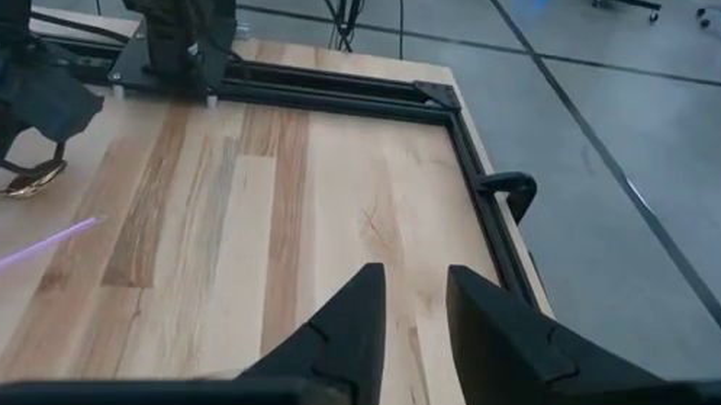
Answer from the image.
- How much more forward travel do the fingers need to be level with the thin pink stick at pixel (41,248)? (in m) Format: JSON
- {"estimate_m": 0.261}
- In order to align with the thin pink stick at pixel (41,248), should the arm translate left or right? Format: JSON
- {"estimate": "left"}
